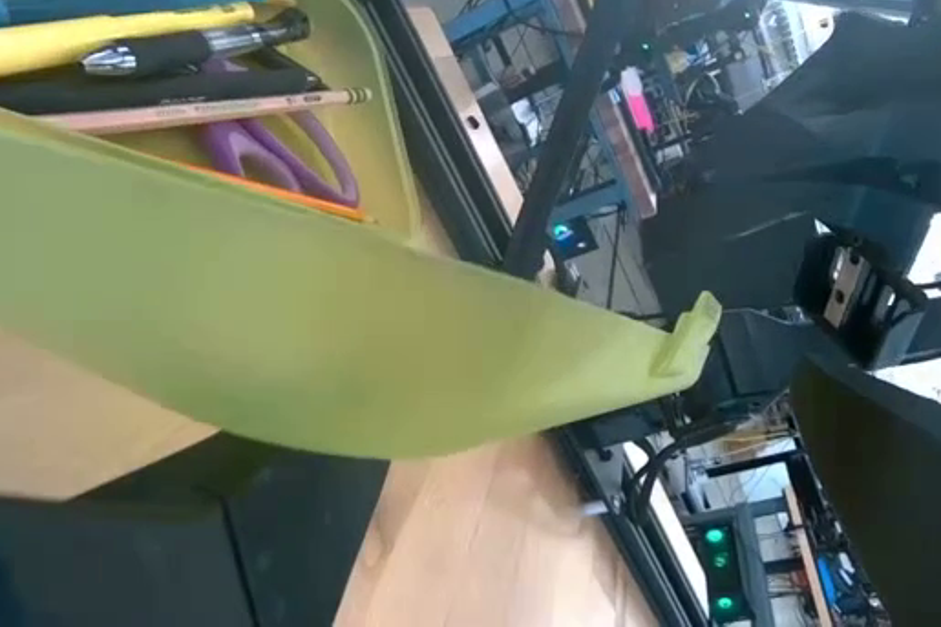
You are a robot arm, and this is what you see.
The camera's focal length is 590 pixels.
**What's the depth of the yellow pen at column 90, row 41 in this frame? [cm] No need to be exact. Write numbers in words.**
seventeen centimetres

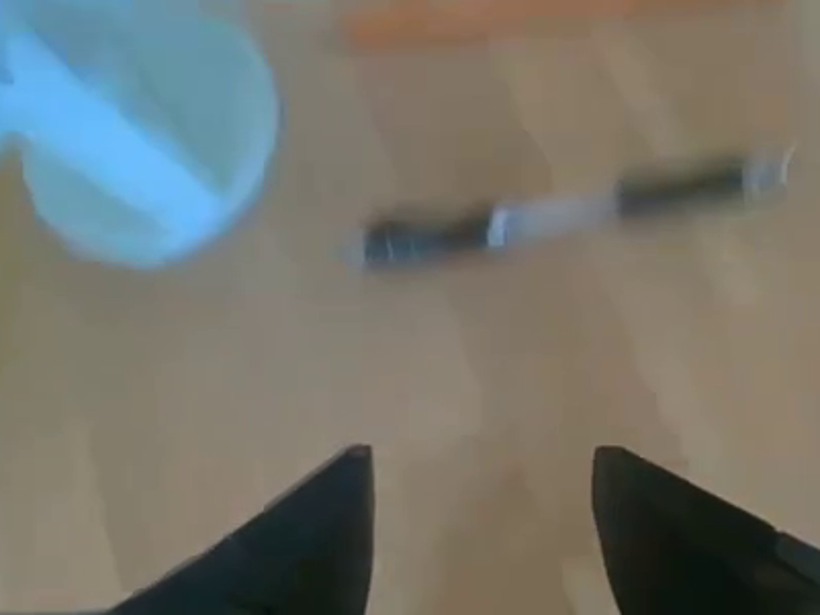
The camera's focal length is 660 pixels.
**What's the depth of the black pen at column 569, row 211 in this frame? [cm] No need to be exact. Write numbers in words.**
twenty-two centimetres

